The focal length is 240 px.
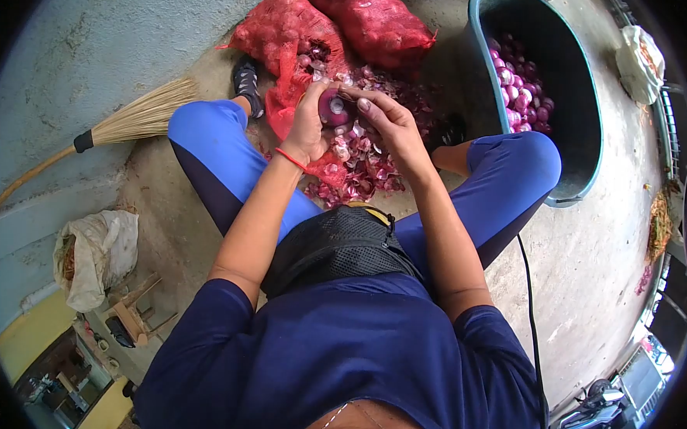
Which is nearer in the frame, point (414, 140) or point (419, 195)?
point (414, 140)

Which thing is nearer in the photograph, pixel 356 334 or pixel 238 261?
pixel 356 334

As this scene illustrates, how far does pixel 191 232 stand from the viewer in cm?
86.0

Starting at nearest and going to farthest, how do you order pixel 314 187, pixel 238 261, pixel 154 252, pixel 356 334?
pixel 356 334 < pixel 238 261 < pixel 314 187 < pixel 154 252

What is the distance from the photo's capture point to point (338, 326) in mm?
209

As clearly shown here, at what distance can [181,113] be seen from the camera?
11.49 inches

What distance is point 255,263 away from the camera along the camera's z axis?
1.070 ft

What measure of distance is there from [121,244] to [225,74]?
35.59 inches

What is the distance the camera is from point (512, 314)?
2.831 ft

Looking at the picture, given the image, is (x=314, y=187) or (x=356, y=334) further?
(x=314, y=187)

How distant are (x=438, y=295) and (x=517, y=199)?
198 mm

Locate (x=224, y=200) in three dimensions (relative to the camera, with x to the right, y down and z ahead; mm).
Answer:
(-179, -22, 328)

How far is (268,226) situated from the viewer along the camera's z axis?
0.32m

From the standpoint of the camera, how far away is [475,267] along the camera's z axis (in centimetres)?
31.1

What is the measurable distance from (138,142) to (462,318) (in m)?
1.28

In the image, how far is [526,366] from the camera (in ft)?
0.45

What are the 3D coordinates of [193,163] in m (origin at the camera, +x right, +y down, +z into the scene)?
(-0.228, -0.079, 0.305)

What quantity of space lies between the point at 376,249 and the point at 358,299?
0.279 feet

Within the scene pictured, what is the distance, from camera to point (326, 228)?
335 mm

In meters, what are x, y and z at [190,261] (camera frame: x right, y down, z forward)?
(-0.687, 0.207, 0.896)

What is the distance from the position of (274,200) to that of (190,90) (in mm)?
777

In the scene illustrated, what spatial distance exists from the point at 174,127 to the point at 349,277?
1.151 ft

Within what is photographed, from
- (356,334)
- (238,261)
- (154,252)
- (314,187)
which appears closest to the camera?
(356,334)
